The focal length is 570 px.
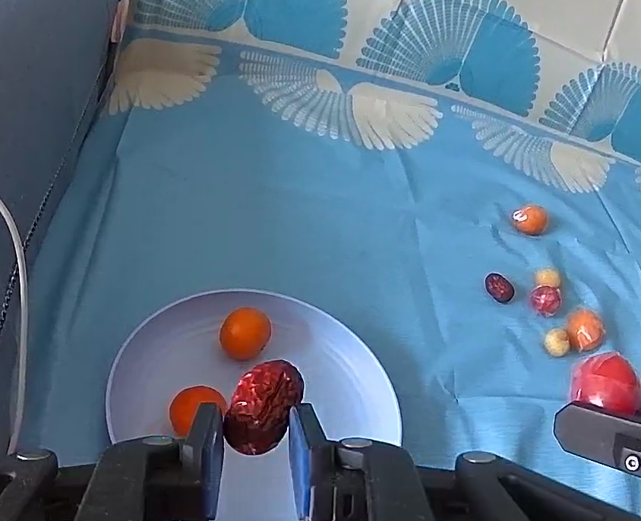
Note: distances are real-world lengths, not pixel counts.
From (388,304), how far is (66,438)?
295 millimetres

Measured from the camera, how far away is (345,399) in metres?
0.41

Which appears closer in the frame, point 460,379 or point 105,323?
point 105,323

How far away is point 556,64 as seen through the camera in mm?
759

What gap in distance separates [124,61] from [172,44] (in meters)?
0.07

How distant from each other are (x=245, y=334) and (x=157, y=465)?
0.30 meters

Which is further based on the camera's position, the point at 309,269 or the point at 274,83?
the point at 274,83

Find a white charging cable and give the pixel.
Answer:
[22,285]

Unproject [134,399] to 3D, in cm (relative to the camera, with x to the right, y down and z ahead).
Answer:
(-12.0, 9.1, 34.7)

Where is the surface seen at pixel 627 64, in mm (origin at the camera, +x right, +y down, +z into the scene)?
(493, -310, 763)

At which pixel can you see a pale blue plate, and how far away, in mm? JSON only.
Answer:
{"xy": [352, 380], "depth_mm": 416}

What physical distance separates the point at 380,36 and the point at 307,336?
0.46 m

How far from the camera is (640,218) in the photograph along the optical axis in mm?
739

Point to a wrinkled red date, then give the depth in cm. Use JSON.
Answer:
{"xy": [264, 407], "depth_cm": 14.3}

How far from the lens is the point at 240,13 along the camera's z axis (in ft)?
2.17

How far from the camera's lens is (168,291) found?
430 mm

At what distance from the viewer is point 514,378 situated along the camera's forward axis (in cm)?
47.5

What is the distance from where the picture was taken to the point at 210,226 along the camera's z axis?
0.50 m

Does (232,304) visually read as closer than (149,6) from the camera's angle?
Yes

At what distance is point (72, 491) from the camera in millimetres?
86
